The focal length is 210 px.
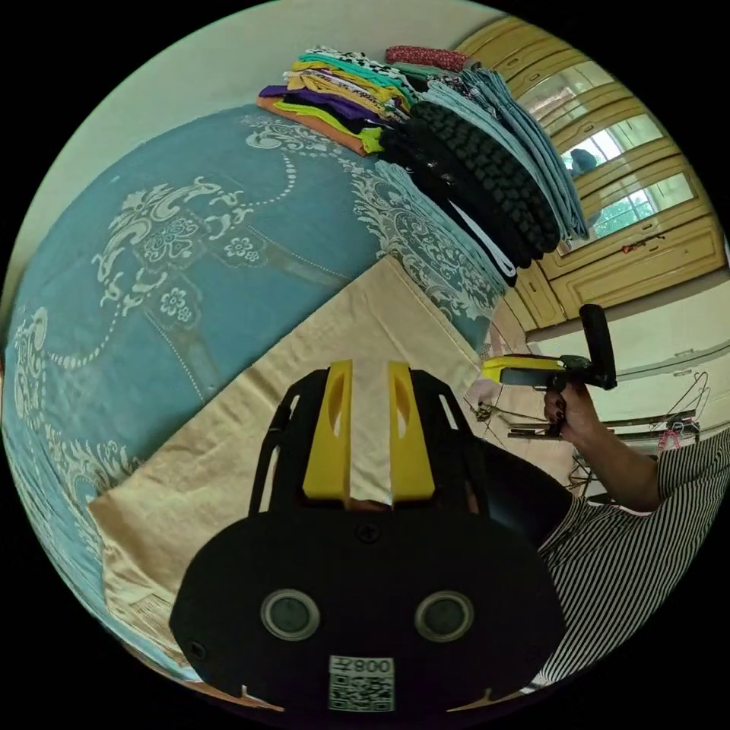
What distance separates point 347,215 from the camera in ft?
1.139

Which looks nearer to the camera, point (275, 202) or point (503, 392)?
point (275, 202)

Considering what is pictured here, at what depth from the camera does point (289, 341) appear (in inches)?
10.32

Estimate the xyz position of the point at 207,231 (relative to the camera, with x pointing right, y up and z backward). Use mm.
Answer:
(-256, 221, -233)

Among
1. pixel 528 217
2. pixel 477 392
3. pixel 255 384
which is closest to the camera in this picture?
pixel 255 384

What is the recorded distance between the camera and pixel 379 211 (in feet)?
1.255

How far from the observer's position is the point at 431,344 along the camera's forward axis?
13.60 inches

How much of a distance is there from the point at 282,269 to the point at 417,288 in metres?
0.231

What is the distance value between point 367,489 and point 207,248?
1.363ft

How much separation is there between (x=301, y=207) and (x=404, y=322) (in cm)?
28.6

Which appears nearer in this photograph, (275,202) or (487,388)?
(275,202)

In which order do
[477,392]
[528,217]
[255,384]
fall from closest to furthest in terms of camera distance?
[255,384]
[528,217]
[477,392]

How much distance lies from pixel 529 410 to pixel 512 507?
1914 mm

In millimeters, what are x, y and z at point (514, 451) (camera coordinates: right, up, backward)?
(1216, -664, -1471)

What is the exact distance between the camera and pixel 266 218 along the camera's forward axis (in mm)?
281

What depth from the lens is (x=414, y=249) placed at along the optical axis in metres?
0.399

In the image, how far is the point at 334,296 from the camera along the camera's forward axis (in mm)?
308

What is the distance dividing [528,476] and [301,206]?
661 mm

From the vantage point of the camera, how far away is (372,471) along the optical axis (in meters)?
0.256

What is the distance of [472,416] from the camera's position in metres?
1.254

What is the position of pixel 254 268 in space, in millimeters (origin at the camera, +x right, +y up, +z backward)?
(-169, 153, -266)

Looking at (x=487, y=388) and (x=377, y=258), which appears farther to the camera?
(x=487, y=388)

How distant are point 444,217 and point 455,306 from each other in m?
0.235
